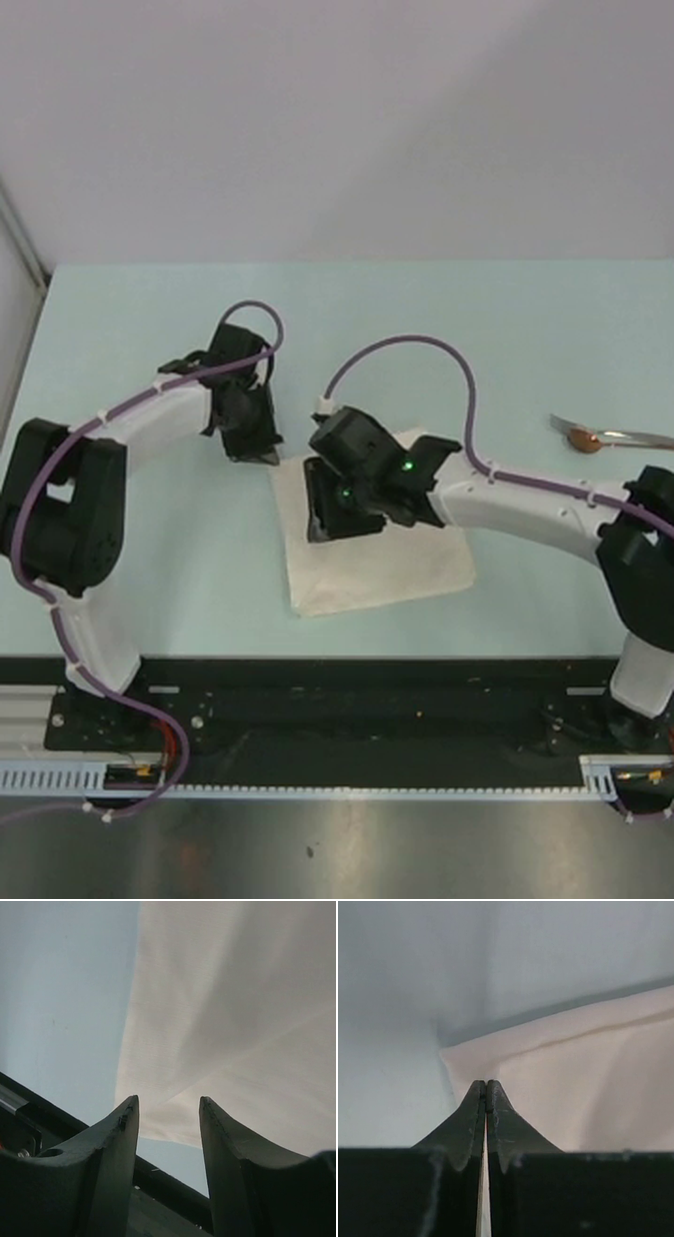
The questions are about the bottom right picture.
**how far sideways is the napkin at [621, 1072] from the tool tip
[centimeters]**
right 8.0 centimetres

**Would the gripper still be short of the napkin at [621, 1072] after advancing 2.3 centimetres in the direction it points?**
yep

